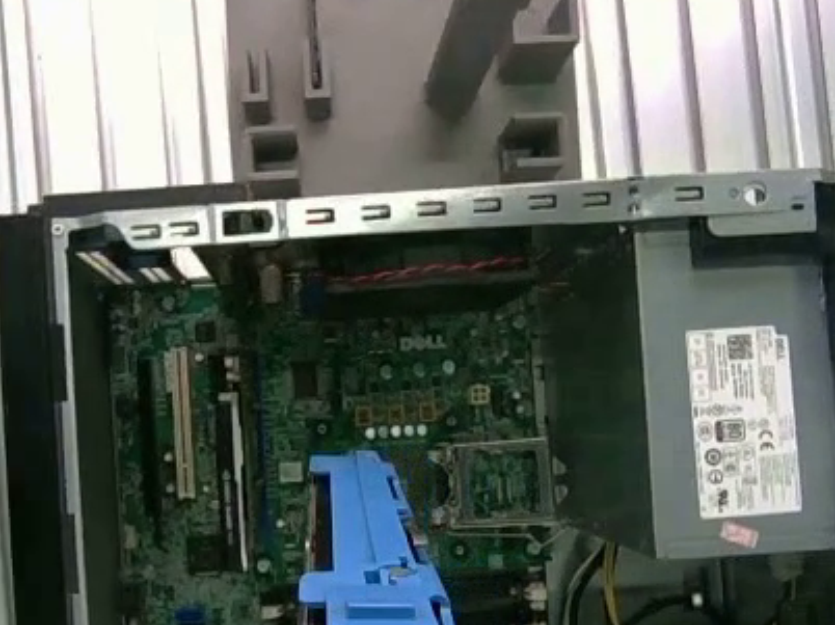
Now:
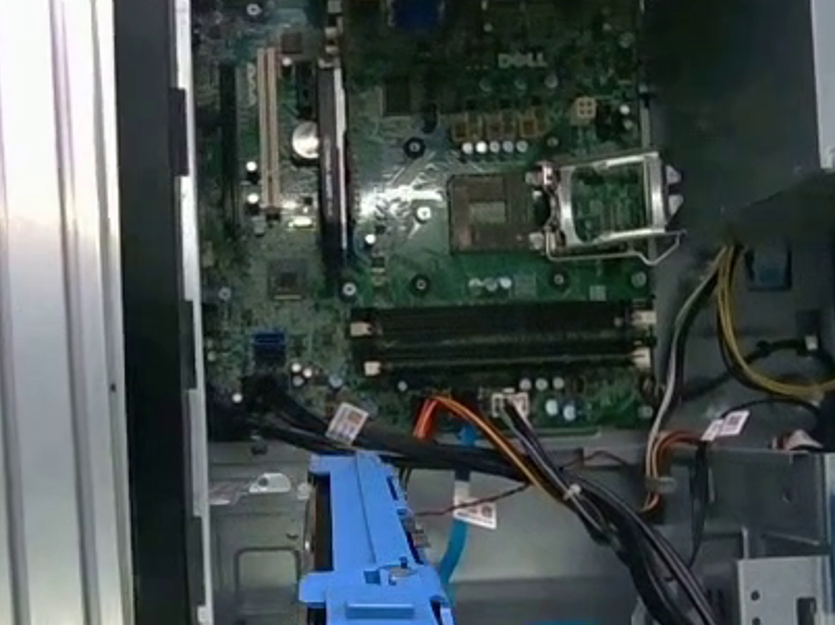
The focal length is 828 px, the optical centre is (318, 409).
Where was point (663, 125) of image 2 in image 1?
[556, 402]
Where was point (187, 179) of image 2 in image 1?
[78, 593]
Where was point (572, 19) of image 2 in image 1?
[469, 303]
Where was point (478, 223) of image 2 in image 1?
hidden
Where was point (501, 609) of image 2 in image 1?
out of view
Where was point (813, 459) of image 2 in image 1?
out of view
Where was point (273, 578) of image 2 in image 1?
out of view
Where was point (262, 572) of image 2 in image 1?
out of view
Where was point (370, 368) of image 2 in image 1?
out of view
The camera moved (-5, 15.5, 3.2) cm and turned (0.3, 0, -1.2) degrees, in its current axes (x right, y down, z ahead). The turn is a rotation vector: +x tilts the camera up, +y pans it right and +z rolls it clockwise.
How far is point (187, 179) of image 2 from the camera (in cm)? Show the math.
Match in image 1: (78, 593)
Lens distortion: small
Without the rotation = (78, 593) rotated by (-0.3, 0, 1.2) degrees = (74, 592)
Shift in y = 592 - 179 = 413 px
Pixels from centre = 592 - 409 = 183 px
Depth = (focal length × move down - pixels from centre × move ahead) / shift = (828 × 15.5 - 183 × 3.2) / 413 = (12834 - 585.6) / 413 = 12248.4 / 413 = 29.7 cm
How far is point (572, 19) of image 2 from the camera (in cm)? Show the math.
Match in image 1: (469, 303)
Lens distortion: small
Without the rotation = (469, 303) rotated by (-0.3, 0, 1.2) degrees = (471, 311)
Shift in y = 311 - 19 = 292 px
Pixels from centre = 311 - 409 = -98 px
Depth = (focal length × move down - pixels from centre × move ahead) / shift = (828 × 15.5 - (-98) × 3.2) / 292 = (12834 - (-313.6)) / 292 = 13147.6 / 292 = 45.0 cm
